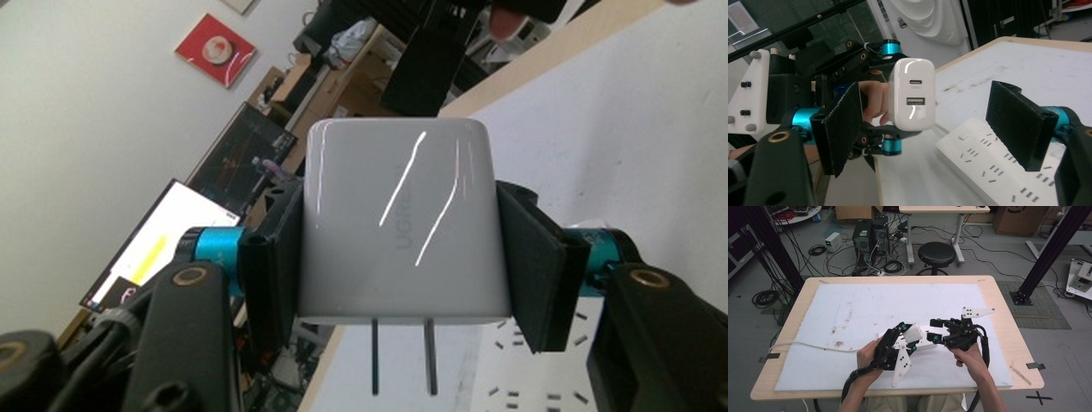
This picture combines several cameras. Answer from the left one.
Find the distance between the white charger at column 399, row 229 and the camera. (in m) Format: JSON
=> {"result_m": 0.079}
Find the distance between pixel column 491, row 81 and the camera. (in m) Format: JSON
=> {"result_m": 0.551}
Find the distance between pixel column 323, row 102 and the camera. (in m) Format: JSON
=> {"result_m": 2.760}
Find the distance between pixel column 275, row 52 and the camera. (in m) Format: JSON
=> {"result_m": 3.303}
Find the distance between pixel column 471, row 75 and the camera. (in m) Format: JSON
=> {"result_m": 1.374}
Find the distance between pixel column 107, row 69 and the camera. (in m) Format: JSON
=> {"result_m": 2.798}
